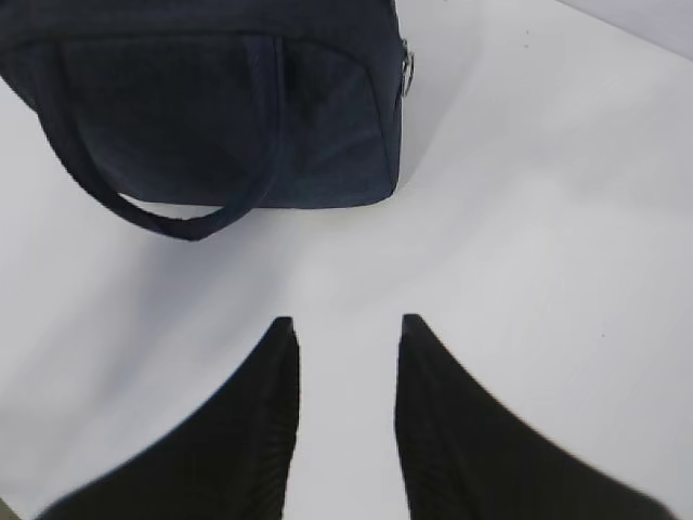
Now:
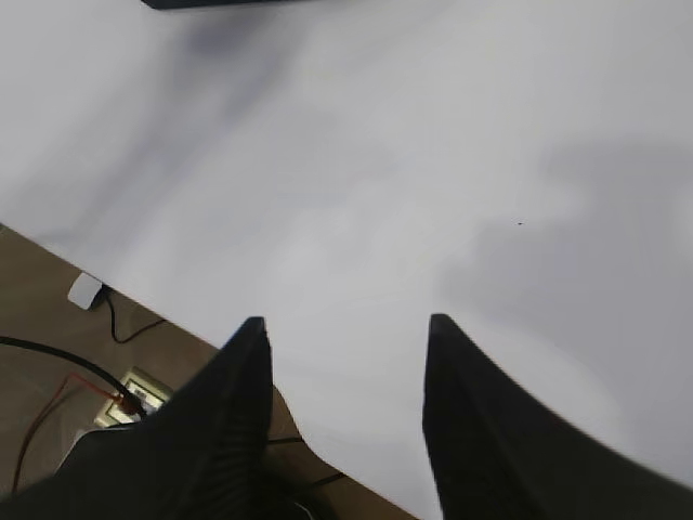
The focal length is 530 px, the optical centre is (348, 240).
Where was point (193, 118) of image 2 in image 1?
[172, 350]
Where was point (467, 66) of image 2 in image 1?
[488, 328]
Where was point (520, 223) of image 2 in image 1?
out of view
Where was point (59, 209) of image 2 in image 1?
[24, 450]
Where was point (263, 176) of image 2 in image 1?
hidden
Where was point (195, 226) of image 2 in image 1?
hidden
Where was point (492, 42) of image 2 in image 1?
[522, 297]
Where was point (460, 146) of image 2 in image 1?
hidden
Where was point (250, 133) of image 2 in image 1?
hidden
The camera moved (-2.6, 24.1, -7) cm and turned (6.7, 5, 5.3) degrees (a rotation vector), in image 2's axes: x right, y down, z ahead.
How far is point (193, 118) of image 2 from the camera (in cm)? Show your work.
In image 1: (172, 350)
Lens distortion: small
With the camera's turn undone = (172, 350) rotated by (-6.7, -5, -5.3) degrees = (127, 441)
Disparity in y = 441 - 118 = 323 px
Pixels from centre = 441 - 240 = 201 px
Depth = (focal length * move down - pixels from centre * move ahead) / disparity = (530 * 24.1 - 201 * (-7)) / 323 = (12773 - (-1407)) / 323 = 14180 / 323 = 43.9 cm
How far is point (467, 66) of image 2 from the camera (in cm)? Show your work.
In image 1: (488, 328)
Lens distortion: small
With the camera's turn undone = (488, 328) rotated by (-6.7, -5, -5.3) degrees = (453, 379)
Disparity in y = 379 - 66 = 313 px
Pixels from centre = 379 - 240 = 139 px
Depth = (focal length * move down - pixels from centre * move ahead) / disparity = (530 * 24.1 - 139 * (-7)) / 313 = (12773 - (-973)) / 313 = 13746 / 313 = 43.9 cm
